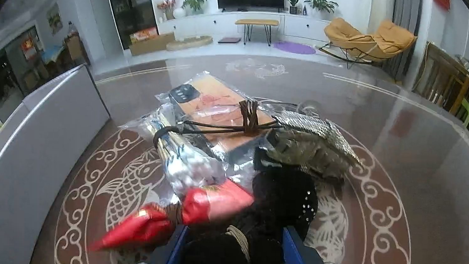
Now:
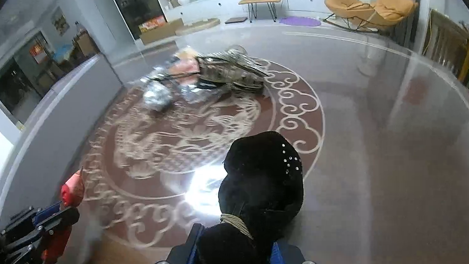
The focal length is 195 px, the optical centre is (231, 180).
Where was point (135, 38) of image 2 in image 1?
[124, 48]
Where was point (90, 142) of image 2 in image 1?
[65, 208]
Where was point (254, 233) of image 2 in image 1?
on the gripper
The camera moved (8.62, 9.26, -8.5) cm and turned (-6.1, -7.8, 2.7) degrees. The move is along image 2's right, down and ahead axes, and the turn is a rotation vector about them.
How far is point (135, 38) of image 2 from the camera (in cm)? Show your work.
Match in image 1: (124, 48)
Lens distortion: too large to triangulate
Estimated depth: about 235.1 cm
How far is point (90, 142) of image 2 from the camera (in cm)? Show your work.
Match in image 1: (65, 208)
Lens distortion: too large to triangulate
Estimated depth: about 28.1 cm
